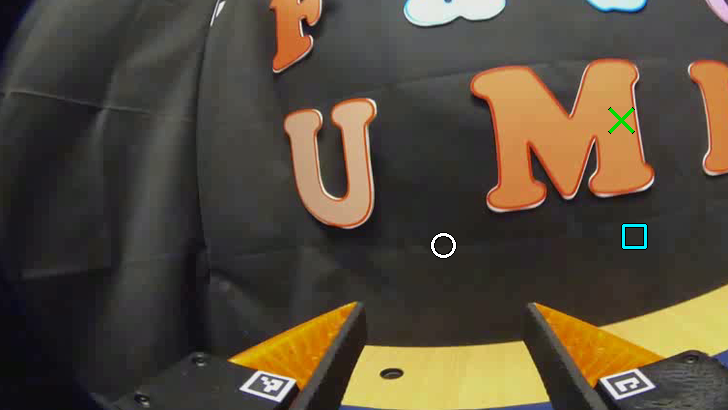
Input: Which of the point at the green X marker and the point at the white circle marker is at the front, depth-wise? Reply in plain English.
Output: Of the point at the green X marker and the point at the white circle marker, the one in front from the camera's view is the point at the green X marker.
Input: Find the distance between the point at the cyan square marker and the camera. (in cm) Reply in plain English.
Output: The camera's distance to the point at the cyan square marker comes out to 46.9 centimetres.
